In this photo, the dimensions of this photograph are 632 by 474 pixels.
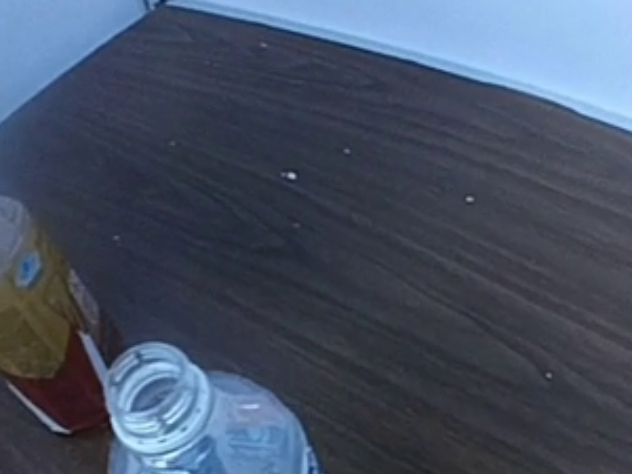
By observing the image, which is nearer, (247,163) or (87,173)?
(247,163)

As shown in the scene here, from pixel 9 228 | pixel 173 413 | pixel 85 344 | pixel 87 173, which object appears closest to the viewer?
pixel 173 413

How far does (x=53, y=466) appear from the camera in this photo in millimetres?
407

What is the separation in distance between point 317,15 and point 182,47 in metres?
0.144

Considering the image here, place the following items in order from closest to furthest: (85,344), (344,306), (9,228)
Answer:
(9,228), (85,344), (344,306)

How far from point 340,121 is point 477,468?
0.325 metres

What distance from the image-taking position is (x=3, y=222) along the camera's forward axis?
1.112ft

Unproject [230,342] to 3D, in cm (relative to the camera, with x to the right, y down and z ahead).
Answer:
(-5.4, 6.5, 44.7)

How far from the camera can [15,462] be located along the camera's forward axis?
1.362 feet

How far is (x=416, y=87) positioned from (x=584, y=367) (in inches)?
12.16

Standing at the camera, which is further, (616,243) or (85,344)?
(616,243)

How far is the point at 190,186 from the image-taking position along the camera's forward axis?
56.5cm

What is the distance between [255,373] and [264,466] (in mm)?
215

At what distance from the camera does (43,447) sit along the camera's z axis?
0.418 m

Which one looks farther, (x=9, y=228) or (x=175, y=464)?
(x=9, y=228)

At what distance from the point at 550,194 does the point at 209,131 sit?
0.963ft

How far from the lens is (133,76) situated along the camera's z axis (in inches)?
28.13

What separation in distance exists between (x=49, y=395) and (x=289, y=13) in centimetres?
50.6

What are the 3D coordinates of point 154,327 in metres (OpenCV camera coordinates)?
(-0.108, 0.058, 0.469)

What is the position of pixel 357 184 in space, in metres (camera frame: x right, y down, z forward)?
(0.030, -0.039, 0.529)

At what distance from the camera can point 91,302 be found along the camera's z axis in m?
0.410

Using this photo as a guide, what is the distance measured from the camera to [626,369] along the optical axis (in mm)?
377

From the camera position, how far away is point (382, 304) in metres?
0.446
